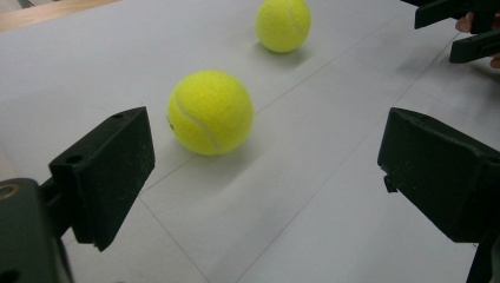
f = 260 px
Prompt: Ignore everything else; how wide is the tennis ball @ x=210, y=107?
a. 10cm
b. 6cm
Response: b

